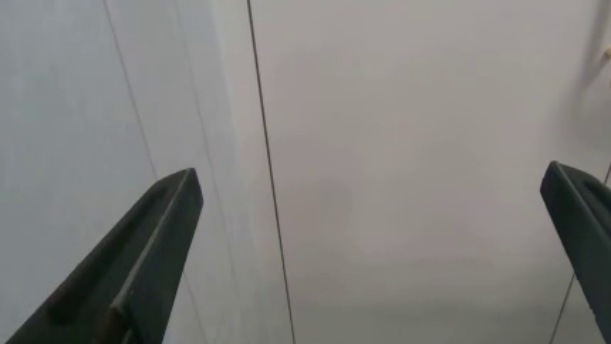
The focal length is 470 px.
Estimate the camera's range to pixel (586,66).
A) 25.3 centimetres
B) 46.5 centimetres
B)

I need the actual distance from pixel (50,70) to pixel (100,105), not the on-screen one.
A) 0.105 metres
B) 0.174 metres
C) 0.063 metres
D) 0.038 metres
D)

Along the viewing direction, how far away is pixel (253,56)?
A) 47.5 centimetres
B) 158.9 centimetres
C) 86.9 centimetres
A)

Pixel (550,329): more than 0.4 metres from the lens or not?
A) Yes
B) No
A)

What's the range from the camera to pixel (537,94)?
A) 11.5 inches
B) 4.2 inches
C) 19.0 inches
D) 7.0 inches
C)

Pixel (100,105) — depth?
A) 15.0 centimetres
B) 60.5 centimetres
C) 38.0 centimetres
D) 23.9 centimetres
D)

